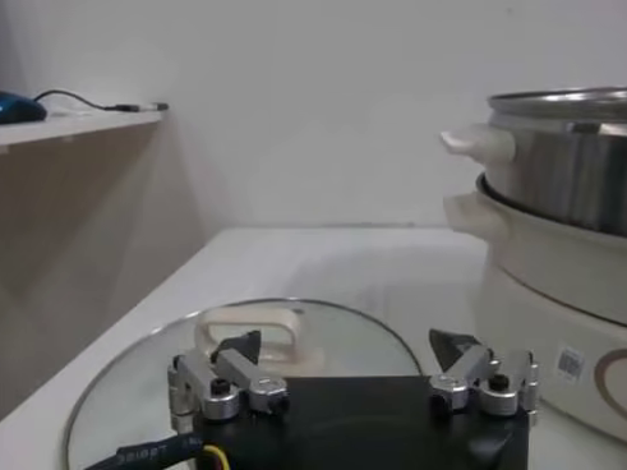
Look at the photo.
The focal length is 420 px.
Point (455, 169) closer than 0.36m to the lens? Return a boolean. False
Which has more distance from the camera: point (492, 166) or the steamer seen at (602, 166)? point (492, 166)
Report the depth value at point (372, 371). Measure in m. 0.362
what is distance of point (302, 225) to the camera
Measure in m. 0.757
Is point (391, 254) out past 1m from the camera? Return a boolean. False
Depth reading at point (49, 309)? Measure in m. 0.909
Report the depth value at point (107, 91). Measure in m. 0.733
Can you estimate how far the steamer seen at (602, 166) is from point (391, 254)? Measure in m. 0.389
